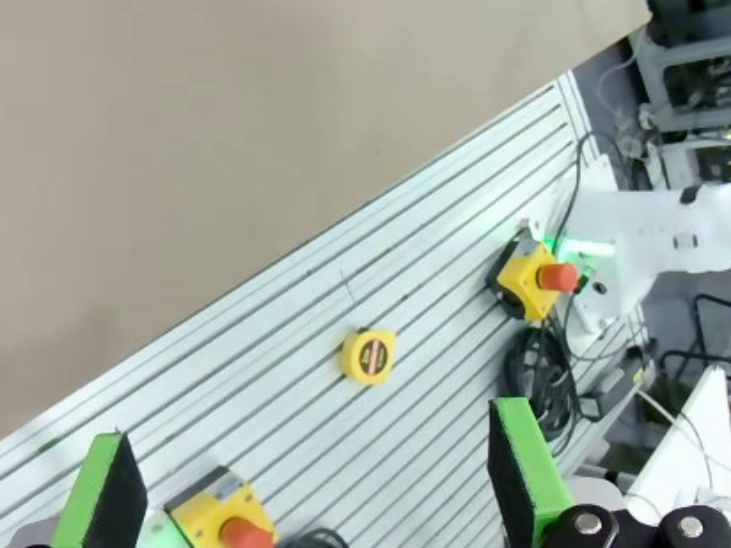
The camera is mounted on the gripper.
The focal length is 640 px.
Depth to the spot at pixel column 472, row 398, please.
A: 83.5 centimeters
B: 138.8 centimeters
A
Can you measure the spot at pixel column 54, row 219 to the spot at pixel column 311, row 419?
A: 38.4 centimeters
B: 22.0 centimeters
A
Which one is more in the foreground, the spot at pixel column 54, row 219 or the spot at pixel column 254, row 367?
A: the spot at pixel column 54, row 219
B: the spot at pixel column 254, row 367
A
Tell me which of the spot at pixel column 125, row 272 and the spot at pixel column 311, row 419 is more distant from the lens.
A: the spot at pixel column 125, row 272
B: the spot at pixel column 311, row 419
B
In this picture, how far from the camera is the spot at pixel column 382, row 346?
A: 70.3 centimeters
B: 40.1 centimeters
A
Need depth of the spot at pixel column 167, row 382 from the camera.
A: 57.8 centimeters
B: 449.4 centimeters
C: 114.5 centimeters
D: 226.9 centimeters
A
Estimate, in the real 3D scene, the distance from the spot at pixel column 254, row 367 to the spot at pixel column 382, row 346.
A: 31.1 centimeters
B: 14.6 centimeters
B
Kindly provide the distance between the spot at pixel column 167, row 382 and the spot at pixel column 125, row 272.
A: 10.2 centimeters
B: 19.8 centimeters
B
